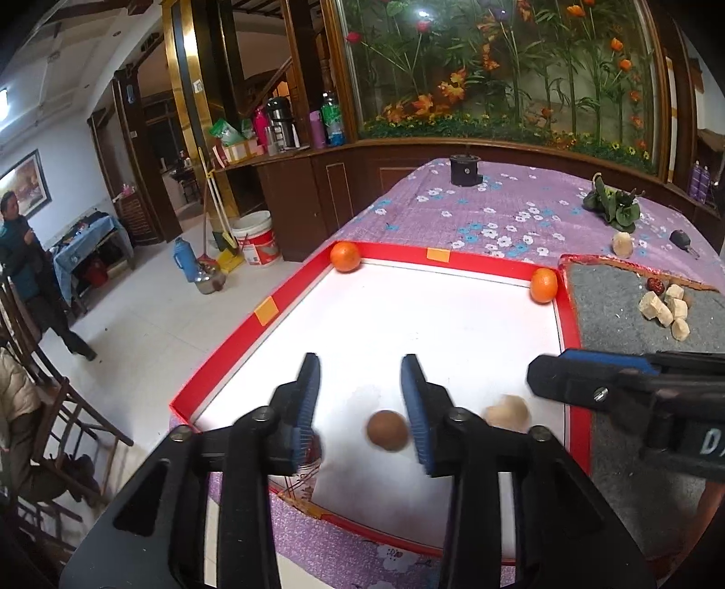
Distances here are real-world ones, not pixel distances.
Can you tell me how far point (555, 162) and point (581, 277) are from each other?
3.976 feet

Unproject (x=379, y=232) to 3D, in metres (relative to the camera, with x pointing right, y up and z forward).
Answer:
(0.030, 0.091, 0.391)

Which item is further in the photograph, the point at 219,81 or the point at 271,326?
the point at 219,81

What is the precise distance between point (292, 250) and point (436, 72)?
1433 mm

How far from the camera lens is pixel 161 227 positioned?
2814 millimetres

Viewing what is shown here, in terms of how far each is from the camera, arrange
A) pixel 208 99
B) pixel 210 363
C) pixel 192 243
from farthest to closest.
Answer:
pixel 192 243 → pixel 208 99 → pixel 210 363

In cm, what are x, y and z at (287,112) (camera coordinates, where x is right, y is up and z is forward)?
(-46.9, 121.1, 150.8)

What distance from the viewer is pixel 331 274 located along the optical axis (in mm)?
318

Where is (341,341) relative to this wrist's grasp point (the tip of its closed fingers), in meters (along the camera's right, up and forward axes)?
(-0.014, -0.003, 0.100)

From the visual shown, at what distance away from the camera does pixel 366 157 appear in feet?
4.62

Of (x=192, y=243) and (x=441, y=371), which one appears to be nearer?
(x=441, y=371)

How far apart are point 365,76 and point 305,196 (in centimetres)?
79.3

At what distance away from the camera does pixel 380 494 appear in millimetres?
126

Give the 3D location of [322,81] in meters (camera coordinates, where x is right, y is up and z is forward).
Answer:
(-0.216, 1.286, 1.305)

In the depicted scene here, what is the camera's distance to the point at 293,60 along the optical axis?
113.6 centimetres

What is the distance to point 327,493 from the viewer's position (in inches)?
5.10

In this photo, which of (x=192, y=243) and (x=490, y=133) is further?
(x=192, y=243)

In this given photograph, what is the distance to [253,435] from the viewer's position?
6.5 centimetres

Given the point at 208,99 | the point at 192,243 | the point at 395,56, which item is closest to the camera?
the point at 395,56

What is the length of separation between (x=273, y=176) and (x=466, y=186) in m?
1.35

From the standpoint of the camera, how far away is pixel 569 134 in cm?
92.3

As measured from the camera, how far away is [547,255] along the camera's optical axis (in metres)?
0.30

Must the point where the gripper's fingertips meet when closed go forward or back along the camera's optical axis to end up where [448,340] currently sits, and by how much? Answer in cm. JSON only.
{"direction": "forward", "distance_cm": 8.5}

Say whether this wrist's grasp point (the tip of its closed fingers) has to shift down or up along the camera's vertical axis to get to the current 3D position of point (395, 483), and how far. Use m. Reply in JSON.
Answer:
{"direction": "down", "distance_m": 0.071}

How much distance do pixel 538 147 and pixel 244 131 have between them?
1903mm

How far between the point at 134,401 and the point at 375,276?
156.7cm

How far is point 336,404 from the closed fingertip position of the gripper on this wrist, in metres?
0.07
